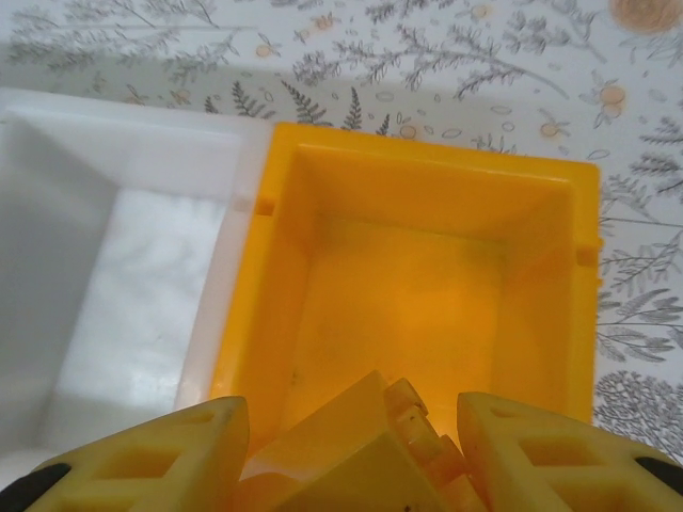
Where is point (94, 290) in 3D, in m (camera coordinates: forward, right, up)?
(0.226, -0.137, -0.019)

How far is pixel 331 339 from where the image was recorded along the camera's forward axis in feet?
0.692

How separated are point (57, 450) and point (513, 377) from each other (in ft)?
0.740

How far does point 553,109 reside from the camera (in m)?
0.236

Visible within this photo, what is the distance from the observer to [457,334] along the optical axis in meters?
0.208

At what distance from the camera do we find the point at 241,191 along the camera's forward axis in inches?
5.95

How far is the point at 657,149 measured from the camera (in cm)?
22.6

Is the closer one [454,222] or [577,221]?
[577,221]

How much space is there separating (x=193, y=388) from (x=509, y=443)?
10.3cm

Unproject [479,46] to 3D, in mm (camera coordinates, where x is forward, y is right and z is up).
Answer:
(250, 82, 126)

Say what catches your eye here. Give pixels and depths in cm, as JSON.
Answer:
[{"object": "orange-yellow lego", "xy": [358, 453], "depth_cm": 7.3}, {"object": "orange-yellow bin", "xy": [427, 288], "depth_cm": 21.4}, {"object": "white bin", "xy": [117, 267], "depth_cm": 22.8}]

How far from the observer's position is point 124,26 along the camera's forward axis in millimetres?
272

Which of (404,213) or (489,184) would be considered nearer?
(489,184)

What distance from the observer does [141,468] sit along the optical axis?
0.235ft

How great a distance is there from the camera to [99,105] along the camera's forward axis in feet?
0.539

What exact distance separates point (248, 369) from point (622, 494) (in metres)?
0.110

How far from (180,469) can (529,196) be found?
14.6 cm

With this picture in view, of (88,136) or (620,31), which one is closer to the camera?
(88,136)
